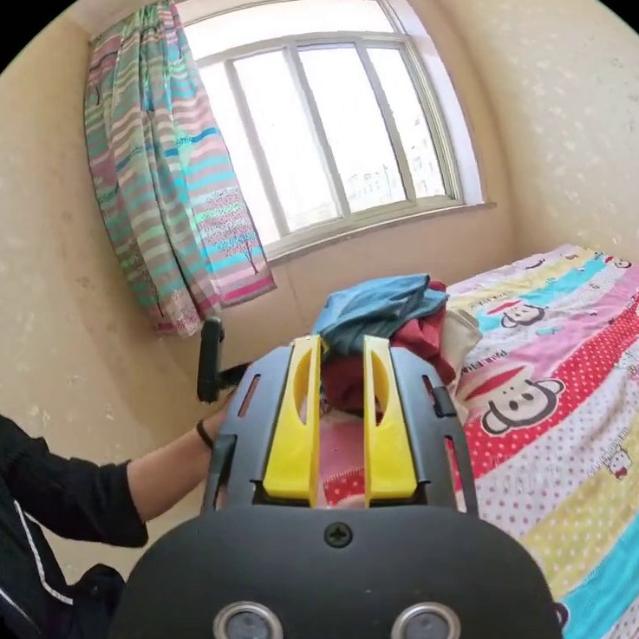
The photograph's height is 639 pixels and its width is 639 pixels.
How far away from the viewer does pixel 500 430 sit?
1.147ft

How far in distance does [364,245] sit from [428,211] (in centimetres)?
49.8

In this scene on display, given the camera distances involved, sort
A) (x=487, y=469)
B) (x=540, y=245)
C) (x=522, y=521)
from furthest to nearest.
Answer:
(x=540, y=245), (x=487, y=469), (x=522, y=521)

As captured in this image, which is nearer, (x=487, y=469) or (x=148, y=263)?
(x=487, y=469)

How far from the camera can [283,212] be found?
1.42 meters

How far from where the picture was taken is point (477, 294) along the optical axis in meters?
0.84

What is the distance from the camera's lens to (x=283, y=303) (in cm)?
134.1

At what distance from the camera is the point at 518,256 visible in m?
1.44

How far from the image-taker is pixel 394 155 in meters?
1.39

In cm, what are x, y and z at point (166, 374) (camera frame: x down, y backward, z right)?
(29.7, -124.8, -89.8)

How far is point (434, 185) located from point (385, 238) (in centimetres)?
72.5

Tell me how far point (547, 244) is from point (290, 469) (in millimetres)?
1989

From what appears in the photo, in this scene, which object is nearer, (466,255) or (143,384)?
(143,384)

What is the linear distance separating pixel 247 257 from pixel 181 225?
0.35 meters

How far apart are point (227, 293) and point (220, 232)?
0.30m

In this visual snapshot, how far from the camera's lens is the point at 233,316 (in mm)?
1317

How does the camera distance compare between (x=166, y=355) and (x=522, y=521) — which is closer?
(x=522, y=521)

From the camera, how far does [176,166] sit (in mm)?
929

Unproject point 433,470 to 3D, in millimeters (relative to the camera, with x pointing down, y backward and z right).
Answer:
(42, -55, 32)

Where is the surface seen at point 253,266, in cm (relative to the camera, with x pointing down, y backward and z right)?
(-26.7, -119.4, -33.1)

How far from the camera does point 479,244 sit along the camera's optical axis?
1398mm

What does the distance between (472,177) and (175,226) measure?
1.78 meters

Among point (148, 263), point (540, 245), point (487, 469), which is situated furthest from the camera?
point (540, 245)
